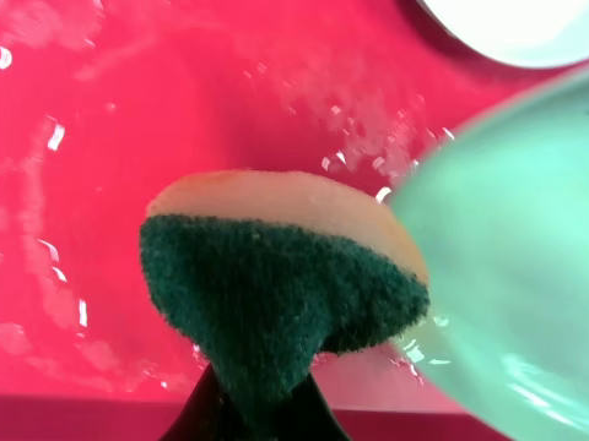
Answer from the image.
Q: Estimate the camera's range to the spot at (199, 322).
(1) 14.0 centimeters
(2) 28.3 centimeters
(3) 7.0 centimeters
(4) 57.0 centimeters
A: (3) 7.0 centimeters
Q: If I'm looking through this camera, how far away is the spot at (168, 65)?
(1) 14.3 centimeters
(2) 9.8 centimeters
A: (1) 14.3 centimeters
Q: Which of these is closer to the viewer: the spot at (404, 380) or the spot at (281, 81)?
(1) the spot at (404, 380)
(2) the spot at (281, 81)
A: (2) the spot at (281, 81)
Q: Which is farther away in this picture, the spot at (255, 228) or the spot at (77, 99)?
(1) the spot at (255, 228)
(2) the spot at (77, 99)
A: (2) the spot at (77, 99)
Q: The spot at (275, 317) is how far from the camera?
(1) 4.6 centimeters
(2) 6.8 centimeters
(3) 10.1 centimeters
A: (2) 6.8 centimeters
